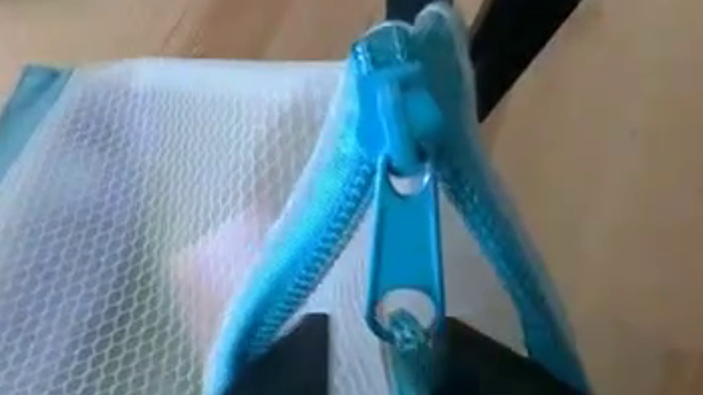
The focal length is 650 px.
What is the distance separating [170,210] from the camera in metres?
0.193

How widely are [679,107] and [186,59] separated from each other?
171 mm

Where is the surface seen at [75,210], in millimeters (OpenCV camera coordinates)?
(-85, 4, 196)

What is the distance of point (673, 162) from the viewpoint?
210 millimetres

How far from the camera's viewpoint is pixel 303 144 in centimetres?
19.4

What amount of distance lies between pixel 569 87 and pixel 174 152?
13.3cm

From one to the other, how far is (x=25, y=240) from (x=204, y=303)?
0.063 meters

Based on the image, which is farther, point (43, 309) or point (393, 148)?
point (43, 309)

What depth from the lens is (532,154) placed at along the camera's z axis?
0.214 m

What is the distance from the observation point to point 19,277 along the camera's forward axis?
0.187m

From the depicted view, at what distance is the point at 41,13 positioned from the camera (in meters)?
0.258

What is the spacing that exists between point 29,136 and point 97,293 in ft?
0.241

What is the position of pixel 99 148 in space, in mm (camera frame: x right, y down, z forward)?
(-81, -16, 208)

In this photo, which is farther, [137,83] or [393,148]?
[137,83]

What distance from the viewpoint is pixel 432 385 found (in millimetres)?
96

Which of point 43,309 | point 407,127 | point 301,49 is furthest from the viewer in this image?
point 301,49

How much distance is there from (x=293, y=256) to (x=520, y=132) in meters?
0.143

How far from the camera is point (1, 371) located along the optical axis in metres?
0.171

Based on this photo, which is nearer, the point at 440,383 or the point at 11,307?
the point at 440,383

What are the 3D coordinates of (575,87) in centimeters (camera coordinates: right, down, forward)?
(7.5, -3.7, 22.6)

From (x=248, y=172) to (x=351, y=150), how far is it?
11.3 cm

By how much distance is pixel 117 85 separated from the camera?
0.221m

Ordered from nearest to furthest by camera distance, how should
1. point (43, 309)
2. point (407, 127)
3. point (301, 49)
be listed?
1. point (407, 127)
2. point (43, 309)
3. point (301, 49)
